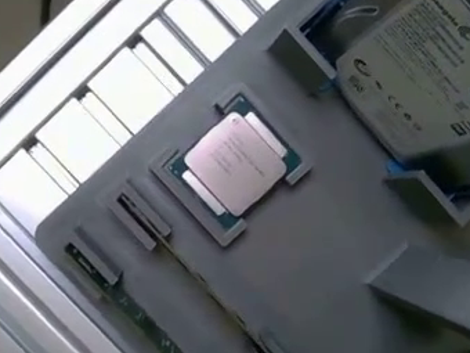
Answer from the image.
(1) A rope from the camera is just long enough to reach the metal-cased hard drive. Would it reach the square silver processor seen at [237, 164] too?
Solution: no
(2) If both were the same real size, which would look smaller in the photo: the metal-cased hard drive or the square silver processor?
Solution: the square silver processor
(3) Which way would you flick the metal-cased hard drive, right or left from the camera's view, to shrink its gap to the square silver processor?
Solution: left
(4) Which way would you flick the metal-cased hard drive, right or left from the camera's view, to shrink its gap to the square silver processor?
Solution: left
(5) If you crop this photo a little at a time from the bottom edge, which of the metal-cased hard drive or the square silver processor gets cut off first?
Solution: the square silver processor
